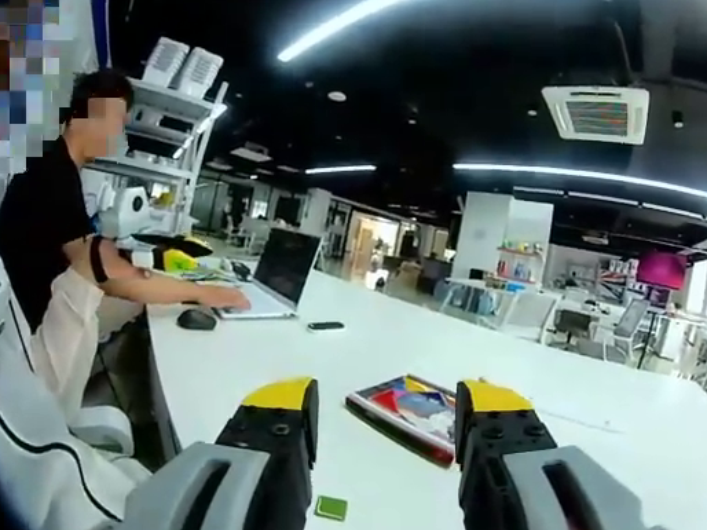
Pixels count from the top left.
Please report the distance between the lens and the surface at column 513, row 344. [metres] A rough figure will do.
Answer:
Somewhere near 0.92 m.
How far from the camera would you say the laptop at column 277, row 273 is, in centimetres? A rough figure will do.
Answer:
Maybe 100 cm.
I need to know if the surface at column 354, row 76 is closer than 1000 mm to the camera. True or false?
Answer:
False
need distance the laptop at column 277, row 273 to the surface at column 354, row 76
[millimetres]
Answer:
2488 mm
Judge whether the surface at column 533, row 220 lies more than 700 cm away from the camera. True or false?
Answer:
False
